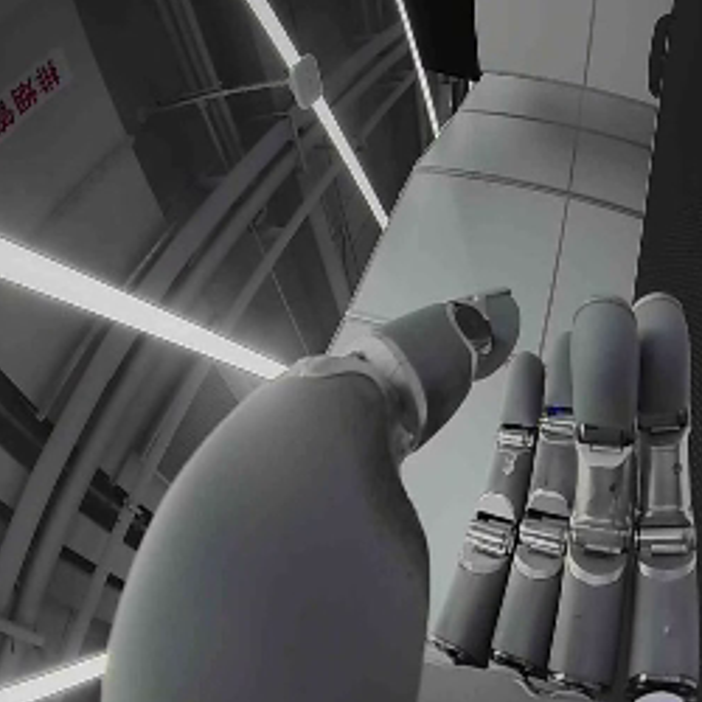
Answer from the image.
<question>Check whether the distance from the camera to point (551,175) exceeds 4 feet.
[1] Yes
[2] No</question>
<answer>[1] Yes</answer>
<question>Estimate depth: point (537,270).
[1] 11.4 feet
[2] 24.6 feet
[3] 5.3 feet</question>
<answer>[3] 5.3 feet</answer>
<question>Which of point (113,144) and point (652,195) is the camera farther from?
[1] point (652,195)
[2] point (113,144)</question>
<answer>[2] point (113,144)</answer>
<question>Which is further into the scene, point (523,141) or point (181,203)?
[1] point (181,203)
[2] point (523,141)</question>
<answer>[1] point (181,203)</answer>
